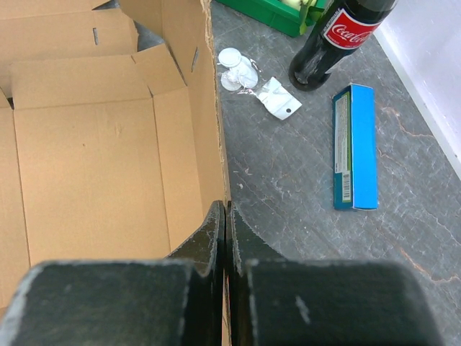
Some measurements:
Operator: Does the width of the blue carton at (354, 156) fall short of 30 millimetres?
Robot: No
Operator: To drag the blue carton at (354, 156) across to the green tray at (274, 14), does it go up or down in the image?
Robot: up
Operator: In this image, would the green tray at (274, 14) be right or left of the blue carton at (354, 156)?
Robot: left
